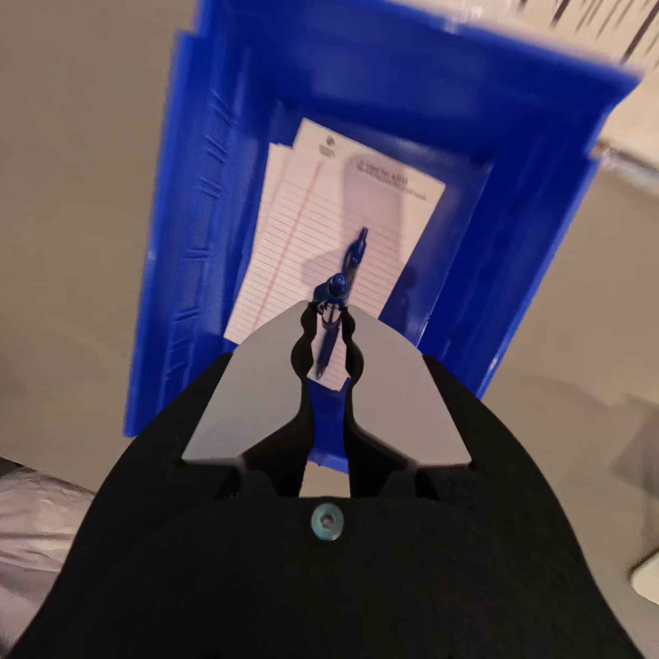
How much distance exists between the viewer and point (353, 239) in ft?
0.79

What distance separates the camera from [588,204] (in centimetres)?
22.1

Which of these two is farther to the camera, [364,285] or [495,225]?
[364,285]

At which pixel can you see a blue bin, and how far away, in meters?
(185, 221), 0.176 meters

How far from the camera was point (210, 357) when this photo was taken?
264mm

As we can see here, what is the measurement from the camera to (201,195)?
0.18 meters

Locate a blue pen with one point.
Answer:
[329, 322]

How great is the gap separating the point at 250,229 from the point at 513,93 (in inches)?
7.89

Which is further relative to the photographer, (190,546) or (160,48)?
(160,48)

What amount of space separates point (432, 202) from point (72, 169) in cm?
32.7

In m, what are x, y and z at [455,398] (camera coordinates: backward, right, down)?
(-0.078, 0.036, 0.020)

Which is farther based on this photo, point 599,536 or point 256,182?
point 599,536

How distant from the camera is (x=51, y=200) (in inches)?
10.47

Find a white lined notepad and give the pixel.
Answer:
(314, 228)

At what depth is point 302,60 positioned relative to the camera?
0.17 metres

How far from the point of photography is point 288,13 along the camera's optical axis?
5.63 inches

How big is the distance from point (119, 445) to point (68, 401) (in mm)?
78

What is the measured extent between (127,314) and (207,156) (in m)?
0.20

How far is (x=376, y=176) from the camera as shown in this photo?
0.23 meters

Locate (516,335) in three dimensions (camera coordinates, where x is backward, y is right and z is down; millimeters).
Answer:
(-251, 170, 5)
